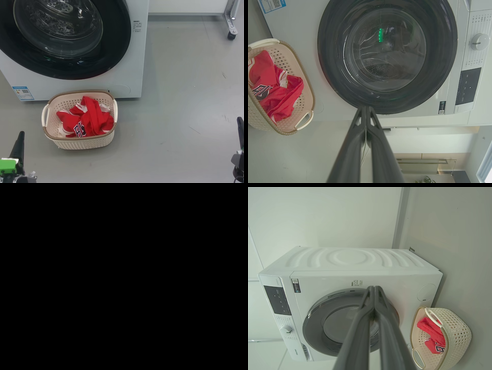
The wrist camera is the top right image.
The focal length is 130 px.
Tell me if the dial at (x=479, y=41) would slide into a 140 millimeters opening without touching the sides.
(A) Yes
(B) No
(A)
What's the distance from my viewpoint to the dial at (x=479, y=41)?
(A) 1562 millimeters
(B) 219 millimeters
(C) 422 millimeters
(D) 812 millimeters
(C)
